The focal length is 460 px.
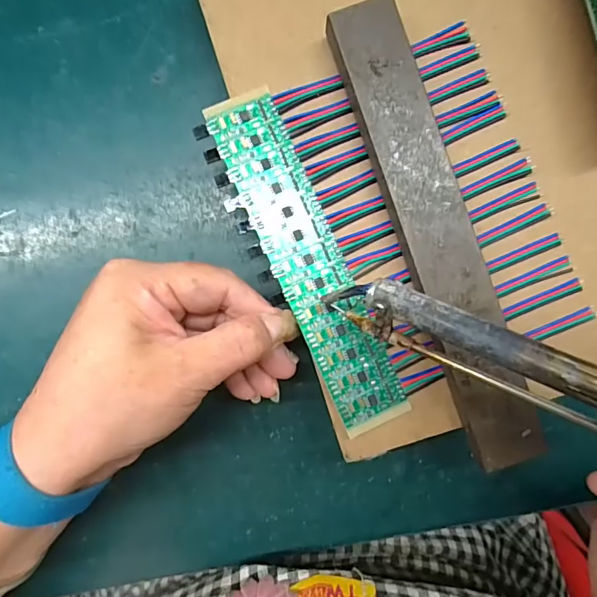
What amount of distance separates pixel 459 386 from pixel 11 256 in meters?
0.242

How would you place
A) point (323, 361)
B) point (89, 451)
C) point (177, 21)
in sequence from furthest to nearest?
point (177, 21), point (323, 361), point (89, 451)

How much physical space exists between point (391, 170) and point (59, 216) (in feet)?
0.589

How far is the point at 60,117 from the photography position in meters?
0.255

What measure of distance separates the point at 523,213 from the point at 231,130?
0.463 ft

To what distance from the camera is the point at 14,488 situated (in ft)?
0.560

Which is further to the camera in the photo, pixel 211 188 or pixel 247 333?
pixel 211 188

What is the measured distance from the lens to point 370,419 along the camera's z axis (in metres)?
0.215

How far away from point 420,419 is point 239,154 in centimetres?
15.0

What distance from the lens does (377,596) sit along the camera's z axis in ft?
0.658

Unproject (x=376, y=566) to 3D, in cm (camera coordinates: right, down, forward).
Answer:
(4.5, 15.7, 26.9)

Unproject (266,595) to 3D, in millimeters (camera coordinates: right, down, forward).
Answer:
(-15, 134, 208)

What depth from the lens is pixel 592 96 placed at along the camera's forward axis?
0.212m

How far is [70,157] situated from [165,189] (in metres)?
0.055

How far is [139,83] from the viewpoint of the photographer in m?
0.253

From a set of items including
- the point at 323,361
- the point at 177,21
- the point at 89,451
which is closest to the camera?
the point at 89,451

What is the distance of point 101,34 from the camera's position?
0.831 ft

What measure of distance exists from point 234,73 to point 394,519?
24.6cm

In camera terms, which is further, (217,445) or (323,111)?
(217,445)

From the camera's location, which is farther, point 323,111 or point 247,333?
point 323,111

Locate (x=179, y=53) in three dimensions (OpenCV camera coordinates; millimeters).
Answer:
(-64, -133, 252)

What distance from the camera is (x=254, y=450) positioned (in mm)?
255

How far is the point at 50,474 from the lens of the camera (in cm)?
17.2
